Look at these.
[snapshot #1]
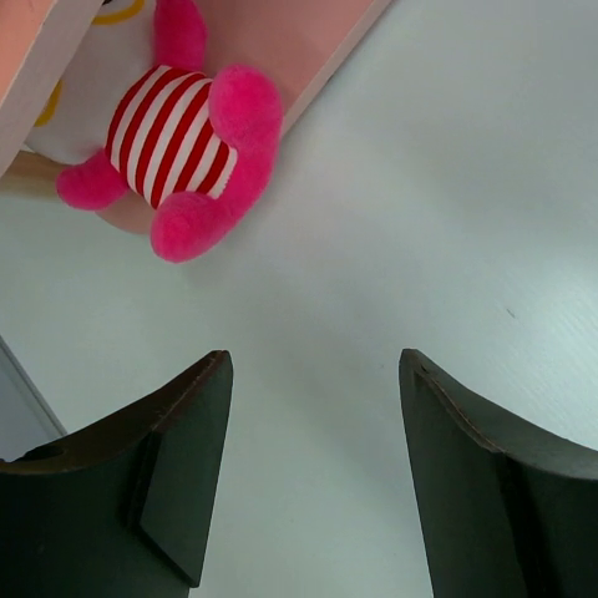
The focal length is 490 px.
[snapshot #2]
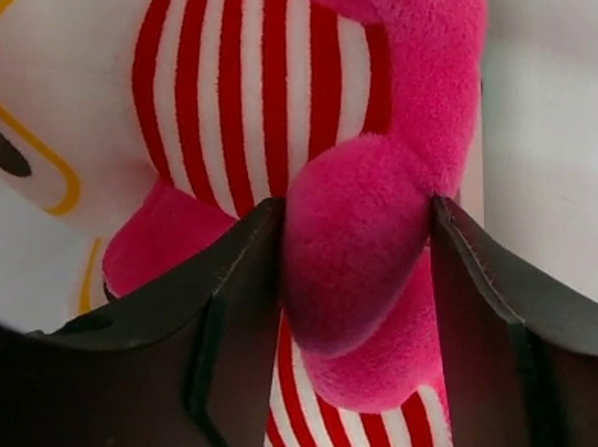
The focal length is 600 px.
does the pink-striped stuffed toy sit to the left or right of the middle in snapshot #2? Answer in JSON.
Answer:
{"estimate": "left"}
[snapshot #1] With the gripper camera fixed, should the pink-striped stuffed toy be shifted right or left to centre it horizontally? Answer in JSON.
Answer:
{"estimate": "right"}
